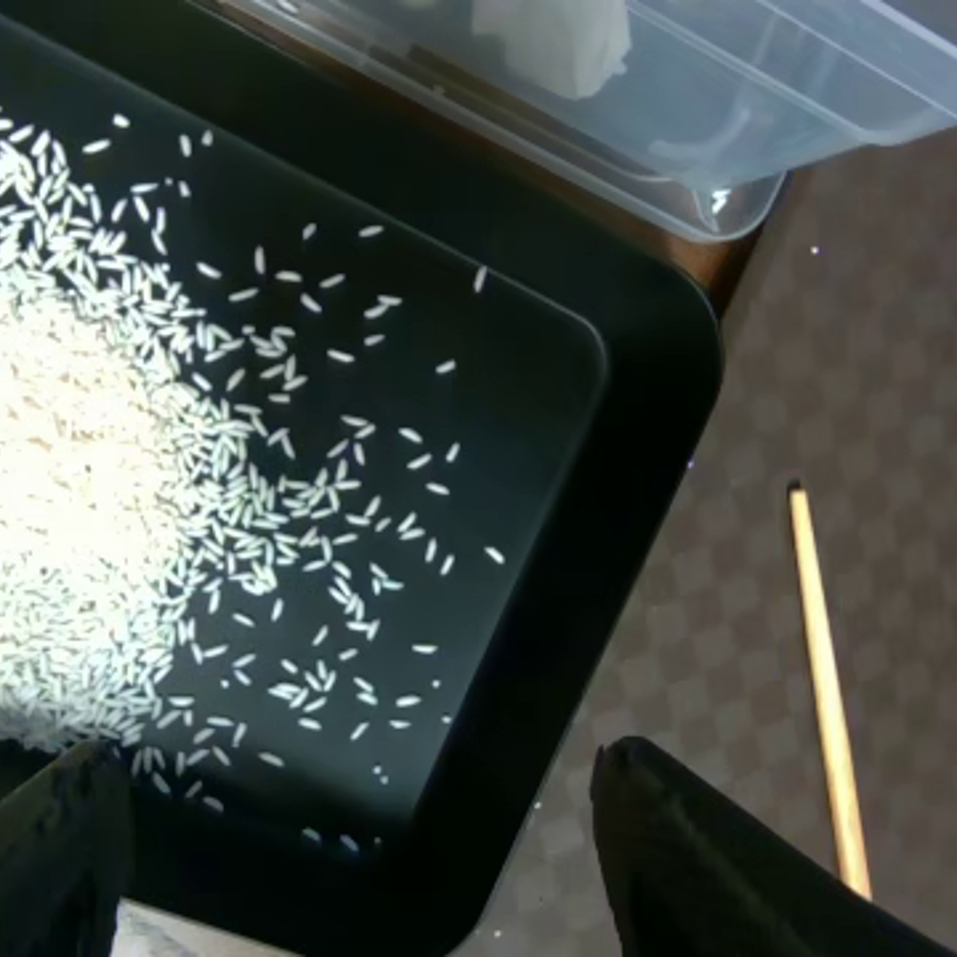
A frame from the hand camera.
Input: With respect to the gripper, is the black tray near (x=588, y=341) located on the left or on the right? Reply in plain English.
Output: For the black tray, it's right.
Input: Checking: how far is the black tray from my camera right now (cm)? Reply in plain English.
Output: Estimated at 24.4 centimetres.
